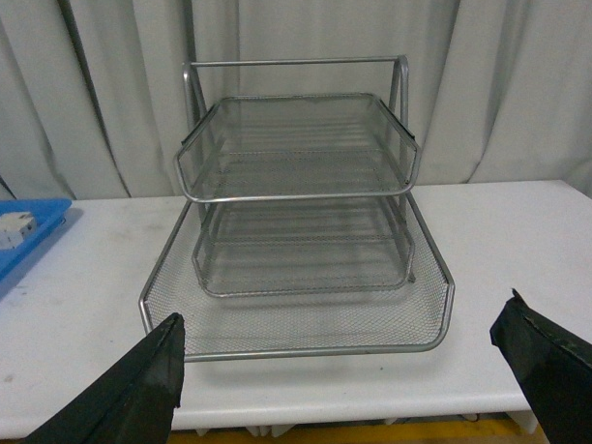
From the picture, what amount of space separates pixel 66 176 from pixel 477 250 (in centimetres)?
73.1

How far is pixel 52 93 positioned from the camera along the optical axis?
0.63 m

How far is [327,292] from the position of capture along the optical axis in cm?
50.5

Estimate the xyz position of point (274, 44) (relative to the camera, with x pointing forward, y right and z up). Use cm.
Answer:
(62.6, -3.5, 28.8)

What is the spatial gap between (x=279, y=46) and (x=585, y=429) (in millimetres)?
648

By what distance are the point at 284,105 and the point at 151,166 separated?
271 millimetres

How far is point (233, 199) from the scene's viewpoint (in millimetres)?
390

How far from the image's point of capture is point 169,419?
0.09 m

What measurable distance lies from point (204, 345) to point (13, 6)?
0.58 meters

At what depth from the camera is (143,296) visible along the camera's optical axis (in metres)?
0.31

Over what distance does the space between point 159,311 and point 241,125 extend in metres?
0.45

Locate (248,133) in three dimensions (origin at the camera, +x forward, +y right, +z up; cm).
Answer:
(71.1, -8.8, 16.2)

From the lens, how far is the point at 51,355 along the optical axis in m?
0.42

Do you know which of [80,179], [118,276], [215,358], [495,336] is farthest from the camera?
[80,179]

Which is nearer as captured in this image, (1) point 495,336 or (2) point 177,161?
(1) point 495,336

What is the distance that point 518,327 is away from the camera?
0.09 m

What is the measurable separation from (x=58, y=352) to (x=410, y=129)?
0.64 metres

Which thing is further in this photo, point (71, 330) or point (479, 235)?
point (479, 235)

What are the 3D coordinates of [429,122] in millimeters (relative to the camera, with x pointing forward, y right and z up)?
(701, 242, 181)

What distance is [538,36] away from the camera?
23.69 inches

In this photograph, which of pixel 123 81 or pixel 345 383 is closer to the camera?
pixel 345 383

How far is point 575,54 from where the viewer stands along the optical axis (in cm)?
61.8

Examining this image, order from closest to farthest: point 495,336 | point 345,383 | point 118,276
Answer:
point 495,336 < point 345,383 < point 118,276
